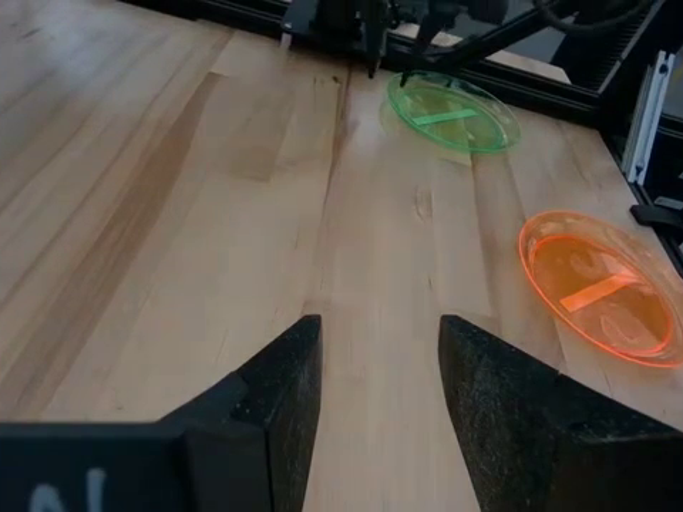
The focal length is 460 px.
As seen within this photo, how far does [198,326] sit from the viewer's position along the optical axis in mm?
270

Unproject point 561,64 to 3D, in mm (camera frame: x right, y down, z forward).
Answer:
(536, -467, 1115)

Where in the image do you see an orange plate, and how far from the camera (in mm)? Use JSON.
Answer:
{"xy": [606, 278], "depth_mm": 387}

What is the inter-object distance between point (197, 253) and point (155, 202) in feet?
0.183

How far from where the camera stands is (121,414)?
22.7 cm

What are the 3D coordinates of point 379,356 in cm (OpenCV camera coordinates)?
(2.3, 6.2, 28.6)

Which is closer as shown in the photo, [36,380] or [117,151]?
[36,380]

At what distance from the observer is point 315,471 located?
231 millimetres

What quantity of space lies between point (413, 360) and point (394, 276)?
6.8 cm

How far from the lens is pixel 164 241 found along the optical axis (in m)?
0.305

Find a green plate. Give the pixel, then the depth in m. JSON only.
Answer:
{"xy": [454, 111], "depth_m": 0.526}

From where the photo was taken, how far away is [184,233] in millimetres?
315

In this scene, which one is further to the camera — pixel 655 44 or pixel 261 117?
pixel 655 44

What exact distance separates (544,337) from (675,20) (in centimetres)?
42.6

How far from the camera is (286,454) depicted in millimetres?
68

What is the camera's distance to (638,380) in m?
0.321

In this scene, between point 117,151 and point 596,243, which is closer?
point 117,151

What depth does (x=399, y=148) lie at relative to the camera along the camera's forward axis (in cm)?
45.0

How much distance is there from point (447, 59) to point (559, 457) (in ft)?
1.862
